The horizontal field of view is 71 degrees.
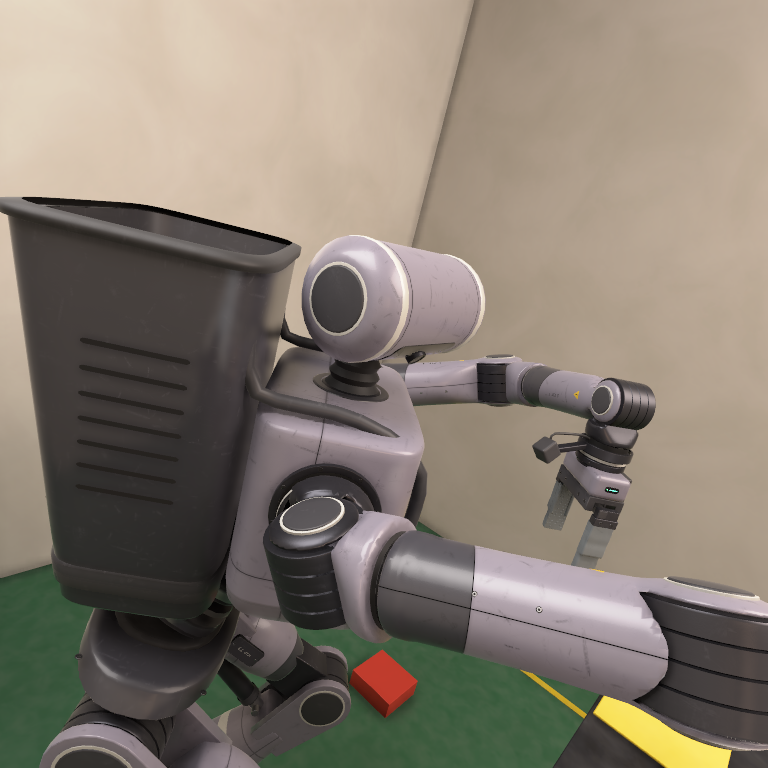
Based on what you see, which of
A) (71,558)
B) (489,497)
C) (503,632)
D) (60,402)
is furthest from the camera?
(489,497)

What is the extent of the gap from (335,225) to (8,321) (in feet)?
3.66

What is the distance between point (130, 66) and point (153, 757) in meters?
1.47

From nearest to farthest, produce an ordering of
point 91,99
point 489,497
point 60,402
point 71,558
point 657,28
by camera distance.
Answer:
point 60,402 < point 71,558 < point 91,99 < point 657,28 < point 489,497

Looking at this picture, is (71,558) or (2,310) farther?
(2,310)

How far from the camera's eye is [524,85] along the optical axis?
203.0 cm

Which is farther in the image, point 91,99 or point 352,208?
point 352,208

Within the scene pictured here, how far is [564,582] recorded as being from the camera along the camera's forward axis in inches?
14.32

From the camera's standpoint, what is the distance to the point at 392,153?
2113mm

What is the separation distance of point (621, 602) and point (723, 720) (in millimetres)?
75

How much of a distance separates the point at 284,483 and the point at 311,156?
1577 mm

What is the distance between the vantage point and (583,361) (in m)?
1.95

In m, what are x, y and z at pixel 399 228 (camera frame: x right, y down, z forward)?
(0.067, -0.671, 2.305)

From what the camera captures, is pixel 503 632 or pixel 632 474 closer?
pixel 503 632

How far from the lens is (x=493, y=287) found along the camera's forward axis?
2164 mm

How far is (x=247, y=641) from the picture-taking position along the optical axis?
922 mm

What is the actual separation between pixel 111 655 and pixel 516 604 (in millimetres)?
534

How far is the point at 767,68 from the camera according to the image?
156.0 cm

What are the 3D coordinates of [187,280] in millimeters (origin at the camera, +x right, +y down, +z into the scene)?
(-172, -91, 467)

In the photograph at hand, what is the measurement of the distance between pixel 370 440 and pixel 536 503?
1.72 metres

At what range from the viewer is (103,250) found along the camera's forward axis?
45.4 centimetres

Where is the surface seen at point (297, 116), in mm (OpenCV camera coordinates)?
(-282, -871, 1740)

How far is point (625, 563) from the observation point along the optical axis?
1.90 m
